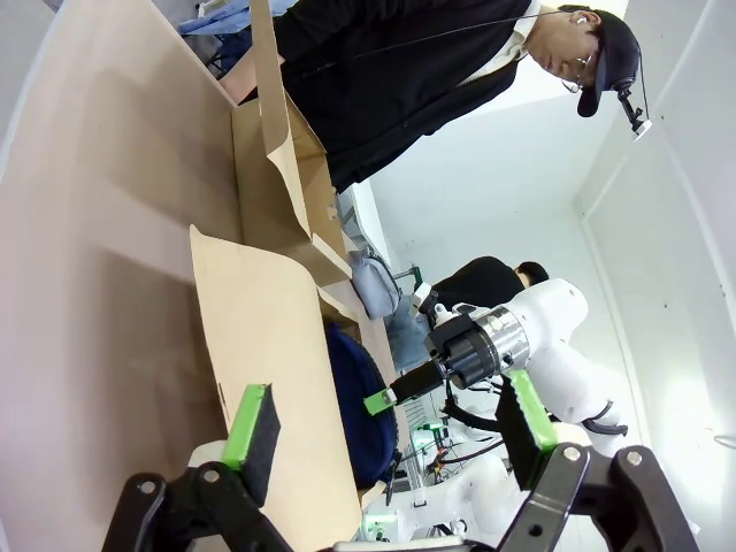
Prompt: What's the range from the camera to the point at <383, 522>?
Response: Approximately 945 millimetres.

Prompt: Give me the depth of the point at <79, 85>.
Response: Approximately 248 millimetres.

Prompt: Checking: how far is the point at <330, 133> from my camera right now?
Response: Approximately 813 millimetres.

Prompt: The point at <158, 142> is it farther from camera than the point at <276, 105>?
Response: Yes.

